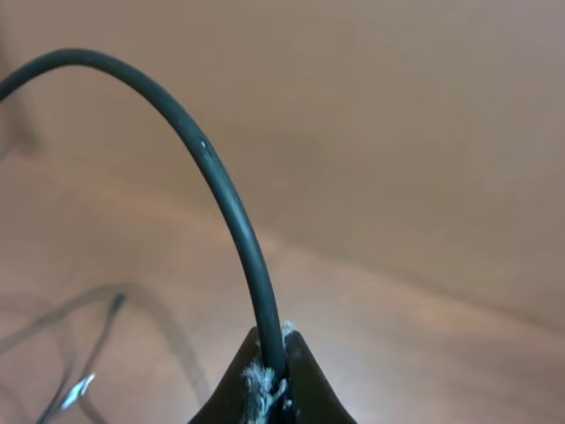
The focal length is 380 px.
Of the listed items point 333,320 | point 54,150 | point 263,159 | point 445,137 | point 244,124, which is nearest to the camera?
point 445,137

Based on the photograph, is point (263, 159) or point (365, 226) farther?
point (365, 226)

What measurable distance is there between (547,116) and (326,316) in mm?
417

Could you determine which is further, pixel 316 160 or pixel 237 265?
pixel 237 265

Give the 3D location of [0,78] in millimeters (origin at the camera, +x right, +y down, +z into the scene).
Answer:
(-434, -206, 582)

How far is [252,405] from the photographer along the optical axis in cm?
6.0

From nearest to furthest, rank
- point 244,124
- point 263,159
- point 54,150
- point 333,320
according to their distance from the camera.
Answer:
point 244,124
point 263,159
point 333,320
point 54,150

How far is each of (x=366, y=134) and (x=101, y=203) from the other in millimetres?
457

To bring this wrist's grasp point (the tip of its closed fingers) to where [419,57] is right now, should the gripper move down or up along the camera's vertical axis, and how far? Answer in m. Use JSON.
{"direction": "up", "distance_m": 0.200}

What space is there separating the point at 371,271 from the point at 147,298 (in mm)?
392

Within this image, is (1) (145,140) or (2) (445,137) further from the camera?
(1) (145,140)

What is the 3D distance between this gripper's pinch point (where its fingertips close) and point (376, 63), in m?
0.40

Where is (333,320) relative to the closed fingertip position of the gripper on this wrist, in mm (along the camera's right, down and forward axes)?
(86, 147, 539)

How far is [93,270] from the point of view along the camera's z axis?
586mm

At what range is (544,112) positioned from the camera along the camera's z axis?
42.3cm

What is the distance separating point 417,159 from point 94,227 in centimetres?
51.2

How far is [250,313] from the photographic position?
60.7 cm

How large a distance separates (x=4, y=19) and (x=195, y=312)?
48.1 cm

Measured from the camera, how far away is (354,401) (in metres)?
0.57

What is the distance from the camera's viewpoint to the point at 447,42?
1.284 feet

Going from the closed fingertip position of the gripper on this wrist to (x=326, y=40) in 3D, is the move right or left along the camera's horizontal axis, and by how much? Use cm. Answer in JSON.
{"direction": "right", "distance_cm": 5.0}

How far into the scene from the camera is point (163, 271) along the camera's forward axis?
0.61m

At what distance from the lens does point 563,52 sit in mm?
372

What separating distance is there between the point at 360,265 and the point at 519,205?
28.0 centimetres

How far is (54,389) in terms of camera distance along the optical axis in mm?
485

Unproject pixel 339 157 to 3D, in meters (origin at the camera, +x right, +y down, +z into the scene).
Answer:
(0.080, -0.077, 0.541)

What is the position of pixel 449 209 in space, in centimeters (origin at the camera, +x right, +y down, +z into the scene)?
(24.8, -0.4, 56.9)
